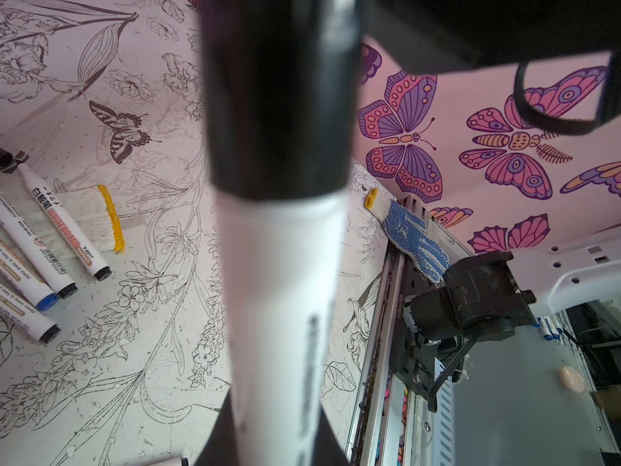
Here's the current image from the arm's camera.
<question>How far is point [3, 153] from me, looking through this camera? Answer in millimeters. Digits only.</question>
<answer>194</answer>
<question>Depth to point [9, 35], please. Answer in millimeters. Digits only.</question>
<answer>253</answer>
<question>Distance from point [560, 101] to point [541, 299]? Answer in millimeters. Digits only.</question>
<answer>356</answer>
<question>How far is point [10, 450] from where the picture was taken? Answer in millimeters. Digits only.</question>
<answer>142</answer>
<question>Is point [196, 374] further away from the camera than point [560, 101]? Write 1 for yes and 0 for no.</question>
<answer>0</answer>
